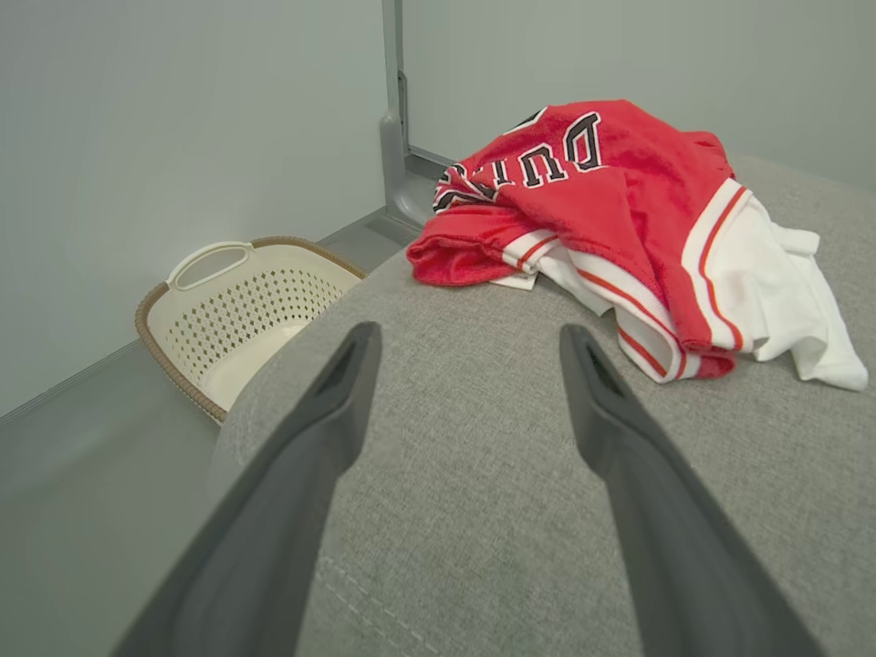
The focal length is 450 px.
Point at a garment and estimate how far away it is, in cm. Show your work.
Position in the image: (600, 202)
Edges: (458, 162), (844, 325)
Span in the image = √((844 − 458)² + (325 − 162)²) = 419 px
True span ≈ 24.9 cm
Distance from the camera = focal length × true span / span in the image = 450 × 24.9 / 419 = 26.7 cm
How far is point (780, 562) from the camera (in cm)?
15.5
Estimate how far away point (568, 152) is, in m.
0.31
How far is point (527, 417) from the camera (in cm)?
19.6
